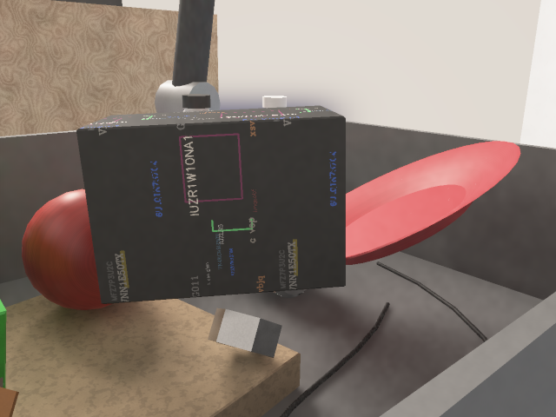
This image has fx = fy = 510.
Distance from camera: which is greater, the box at (215, 201) or pixel (449, 334)?
=> Pixel (449, 334)
Figure out whether the plate at (421, 198) or pixel (122, 292) is nearer the camera.
=> Pixel (122, 292)
How far is the nut at (245, 332) from where the picture was taken? Spell it out.
=> Twenty-five centimetres
Who's farther from the camera here, pixel (142, 380) or pixel (291, 141)?
=> Pixel (142, 380)
Is pixel (536, 224) nearer to the camera than pixel (513, 157), or the other way round?
=> Pixel (513, 157)
Distance from the box at (215, 201) to the nut at (245, 332)? Spell it out.
=> Seven centimetres
How far is the plate at (421, 198) from pixel (536, 224)? Spell it out.
=> Eleven centimetres
Range to pixel (463, 221)? Spell it out.
=> Forty-four centimetres
